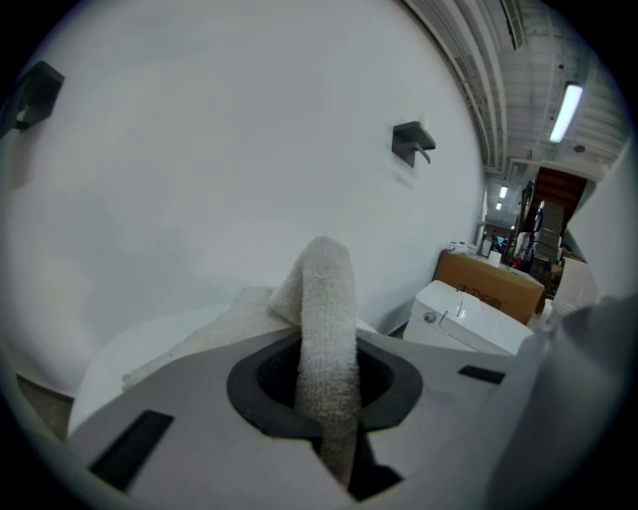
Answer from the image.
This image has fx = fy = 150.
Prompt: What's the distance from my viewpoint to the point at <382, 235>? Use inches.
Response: 21.6 inches

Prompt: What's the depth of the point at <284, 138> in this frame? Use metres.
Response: 0.298 metres

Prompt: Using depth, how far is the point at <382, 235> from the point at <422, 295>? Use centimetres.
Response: 34.2 centimetres

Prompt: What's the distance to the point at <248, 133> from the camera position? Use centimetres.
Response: 25.8 centimetres

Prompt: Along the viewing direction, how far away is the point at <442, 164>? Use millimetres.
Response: 733 millimetres

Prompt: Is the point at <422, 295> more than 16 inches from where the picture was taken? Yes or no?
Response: yes

